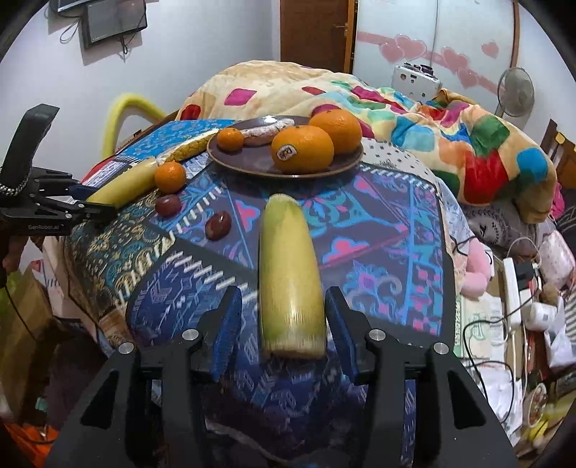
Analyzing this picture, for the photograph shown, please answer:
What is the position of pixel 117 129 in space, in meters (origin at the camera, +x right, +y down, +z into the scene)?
(-0.943, -0.629, 0.909)

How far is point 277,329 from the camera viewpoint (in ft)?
0.33

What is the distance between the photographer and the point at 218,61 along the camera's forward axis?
4.558 feet

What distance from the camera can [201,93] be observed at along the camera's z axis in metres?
0.63

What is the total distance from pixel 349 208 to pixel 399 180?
88mm

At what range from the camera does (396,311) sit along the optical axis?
133 millimetres

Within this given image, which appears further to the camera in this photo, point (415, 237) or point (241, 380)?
point (415, 237)

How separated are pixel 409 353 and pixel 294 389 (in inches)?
2.84

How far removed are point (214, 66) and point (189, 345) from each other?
2039 mm

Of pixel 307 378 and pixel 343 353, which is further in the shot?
pixel 307 378

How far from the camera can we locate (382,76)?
137.8cm

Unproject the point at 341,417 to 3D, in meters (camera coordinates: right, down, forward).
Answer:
(0.034, 0.102, 0.093)

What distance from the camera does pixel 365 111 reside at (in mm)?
498

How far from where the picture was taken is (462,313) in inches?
11.11

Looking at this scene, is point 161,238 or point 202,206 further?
point 202,206

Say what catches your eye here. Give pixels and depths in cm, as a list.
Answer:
- patterned blue cloth (378, 223): 18.7 cm

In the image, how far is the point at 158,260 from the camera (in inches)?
6.20

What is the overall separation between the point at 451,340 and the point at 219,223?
0.20 meters
